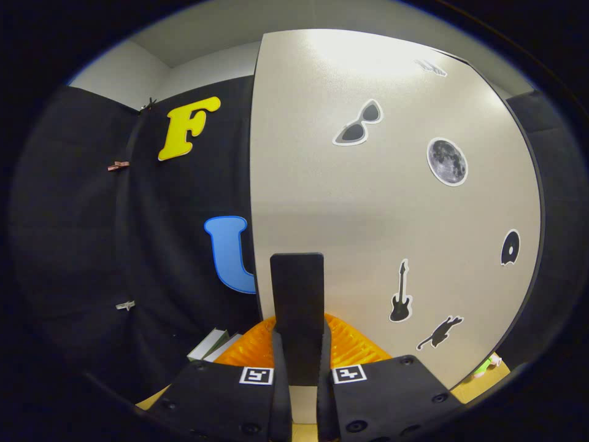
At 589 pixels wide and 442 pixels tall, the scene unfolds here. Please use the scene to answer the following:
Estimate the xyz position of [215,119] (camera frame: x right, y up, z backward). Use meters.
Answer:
(-0.315, 0.460, -0.641)

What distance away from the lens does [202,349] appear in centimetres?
36.2

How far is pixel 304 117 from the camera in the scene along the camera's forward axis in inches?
5.67

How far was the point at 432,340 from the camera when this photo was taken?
0.13 metres

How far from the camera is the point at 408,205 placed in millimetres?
132

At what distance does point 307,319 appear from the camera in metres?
0.11

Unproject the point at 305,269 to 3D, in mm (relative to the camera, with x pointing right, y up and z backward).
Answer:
(7, -33, -112)

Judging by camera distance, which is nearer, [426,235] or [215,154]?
[426,235]

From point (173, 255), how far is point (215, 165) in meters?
0.42

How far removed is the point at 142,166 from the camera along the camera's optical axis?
24.99 inches

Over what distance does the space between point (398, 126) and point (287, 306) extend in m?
0.18

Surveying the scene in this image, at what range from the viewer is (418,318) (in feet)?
0.43

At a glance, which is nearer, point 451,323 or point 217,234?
point 451,323

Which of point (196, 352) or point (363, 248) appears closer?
point (363, 248)

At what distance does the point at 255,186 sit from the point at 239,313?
28.01 inches

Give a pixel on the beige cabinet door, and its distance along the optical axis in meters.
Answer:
(383, 214), 0.135 meters

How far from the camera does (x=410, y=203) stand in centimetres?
13.2

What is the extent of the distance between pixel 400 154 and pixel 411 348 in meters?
0.21
